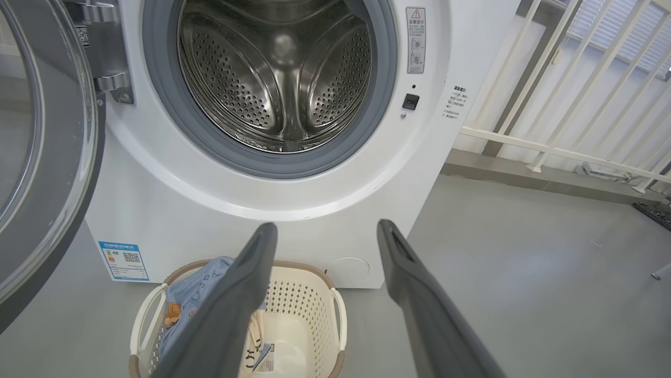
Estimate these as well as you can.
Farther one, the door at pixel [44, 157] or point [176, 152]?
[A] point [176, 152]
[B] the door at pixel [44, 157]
[A] point [176, 152]
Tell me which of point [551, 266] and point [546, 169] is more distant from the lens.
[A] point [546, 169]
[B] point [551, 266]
[A] point [546, 169]
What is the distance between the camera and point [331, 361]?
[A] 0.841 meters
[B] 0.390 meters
[B] 0.390 meters
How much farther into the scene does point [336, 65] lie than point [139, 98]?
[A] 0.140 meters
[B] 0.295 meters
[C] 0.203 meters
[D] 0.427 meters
[B] 0.295 meters
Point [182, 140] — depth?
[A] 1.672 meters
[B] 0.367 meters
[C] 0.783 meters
[B] 0.367 meters
